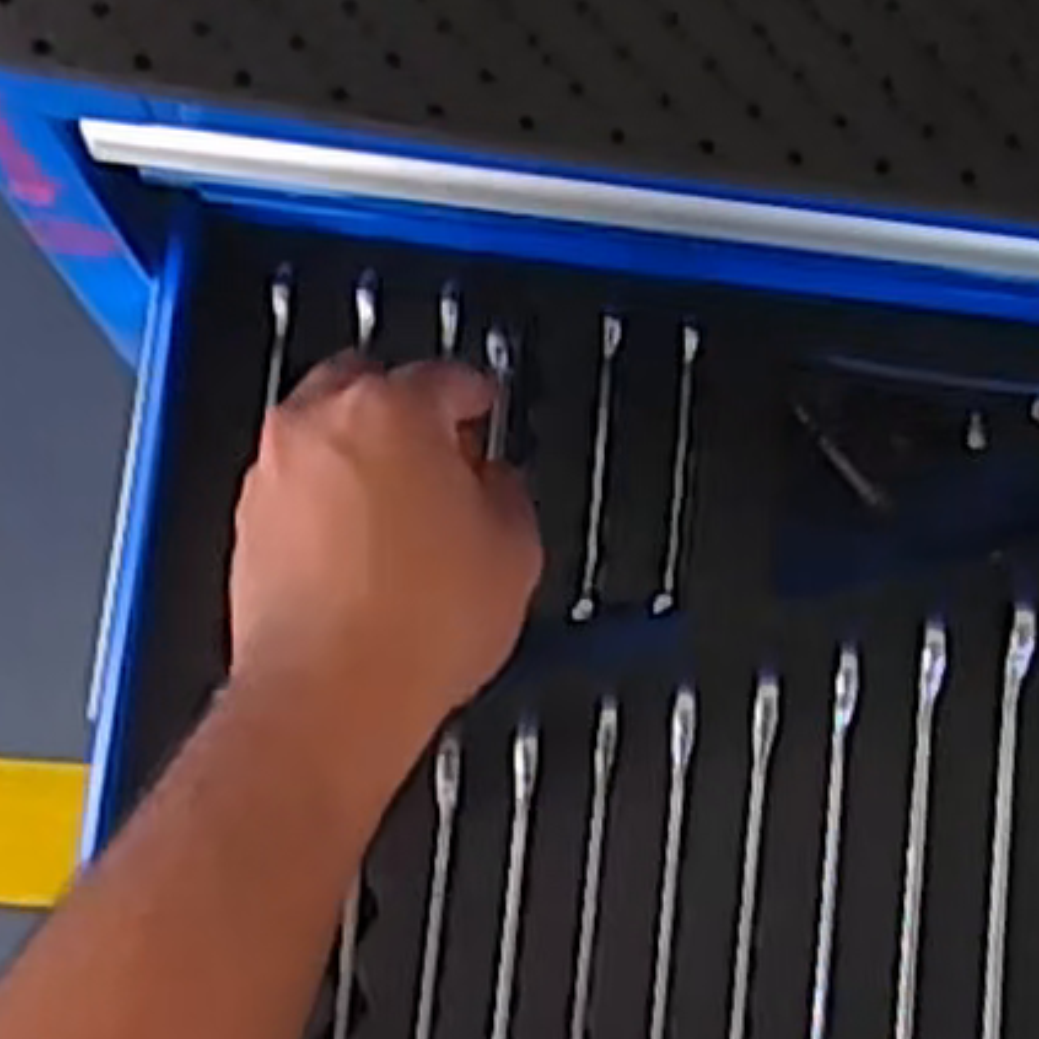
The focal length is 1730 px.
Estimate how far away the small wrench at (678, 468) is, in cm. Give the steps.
Edge pixels: (692, 323), (666, 612)
Actual span parallel to the image plane ≈ 9.7 cm
Span in the image = √((692 - 666)² + (612 - 323)²) = 290 px
Depth = focal length · actual span / span in the image = 1730 · 9.7 / 290 = 57.9 cm
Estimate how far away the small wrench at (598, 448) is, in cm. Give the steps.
Edge pixels: (613, 313), (582, 622)
Actual span parallel to the image plane ≈ 10.3 cm
Span in the image = √((613 - 582)² + (622 - 313)²) = 311 px
Depth = focal length · actual span / span in the image = 1730 · 10.3 / 311 = 57.3 cm
